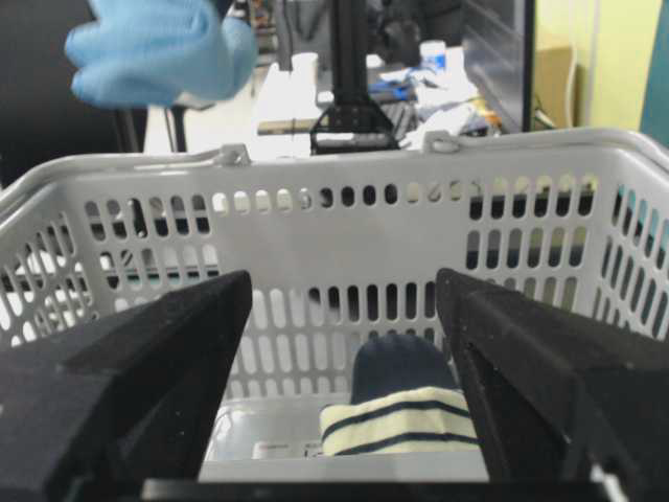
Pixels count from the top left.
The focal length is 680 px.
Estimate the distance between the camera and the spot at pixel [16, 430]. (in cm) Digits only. 7.9
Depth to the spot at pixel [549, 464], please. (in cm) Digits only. 11.5
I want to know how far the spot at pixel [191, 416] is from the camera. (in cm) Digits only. 12.4
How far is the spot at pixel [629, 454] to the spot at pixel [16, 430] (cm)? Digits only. 7.0
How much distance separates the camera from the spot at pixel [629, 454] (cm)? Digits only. 7.6
